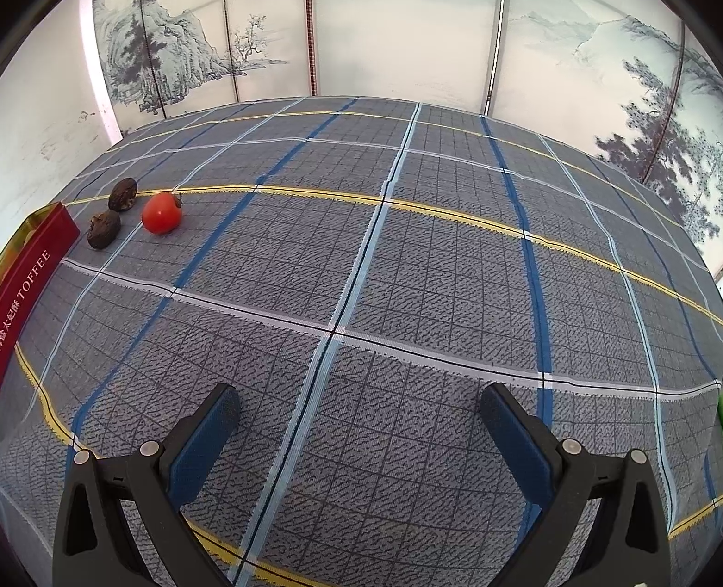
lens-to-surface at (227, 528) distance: 73 millimeters
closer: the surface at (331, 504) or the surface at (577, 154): The surface at (331, 504)
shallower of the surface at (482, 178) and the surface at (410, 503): The surface at (410, 503)
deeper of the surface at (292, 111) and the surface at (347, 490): The surface at (292, 111)
